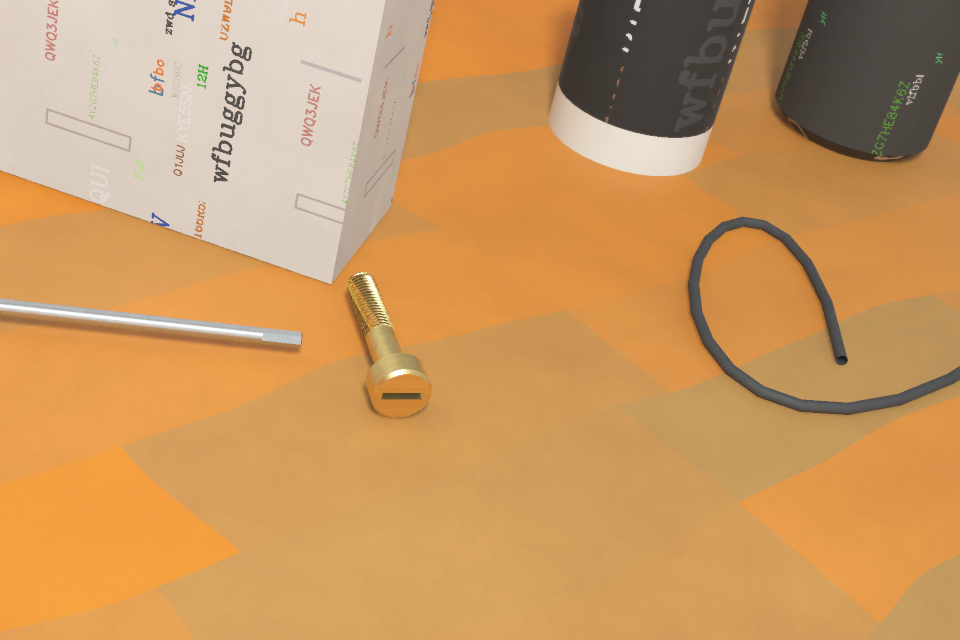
Camera distance of the bolt at (392, 368)?
357 mm.
Estimate how far from the lens the spot at pixel (574, 369) is.
399 mm.
Depth of the spot at pixel (934, 479) from the viewer?
393 mm.
Along the camera's optical axis, how much farther is the spot at pixel (553, 20) than the spot at pixel (764, 242)?
124 mm.
